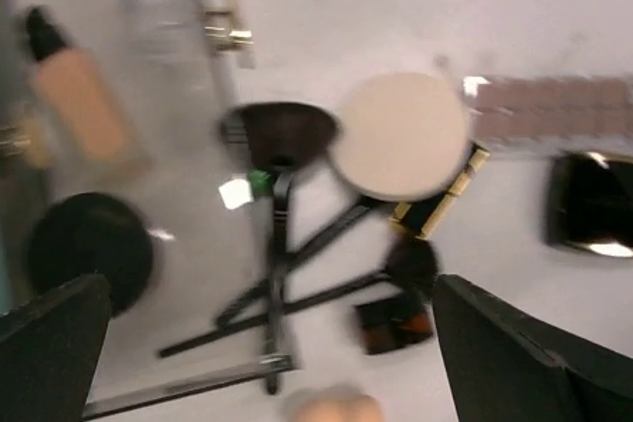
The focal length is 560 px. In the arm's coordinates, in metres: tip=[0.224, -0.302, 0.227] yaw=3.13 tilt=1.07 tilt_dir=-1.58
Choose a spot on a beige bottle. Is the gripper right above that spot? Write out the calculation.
Beige bottle: at (67, 80)
Going straight down, the gripper lands at: (297, 311)
Gap right in the image ≈ -0.107 m
Gap up in the image ≈ 0.107 m
Image right, in the arm's axes = (cos(yaw), sin(yaw)) = (cos(3.13), sin(3.13)) = (-1.000, 0.012)
Image up, in the arm's axes = (-sin(yaw), cos(yaw)) = (-0.012, -1.000)
Move = gap right * image right + gap up * image up = -0.107 * (-1.000, 0.012) + 0.107 * (-0.012, -1.000) = (0.106, -0.108) m
Target = tip + move = (0.224, -0.302) + (0.106, -0.108) = (0.330, -0.410) m
Length of the move = sqrt(0.106^2 + (-0.108)^2) = 0.151 m
Lined up (within 0.02 m)? 0.151 >= 0.02, so no
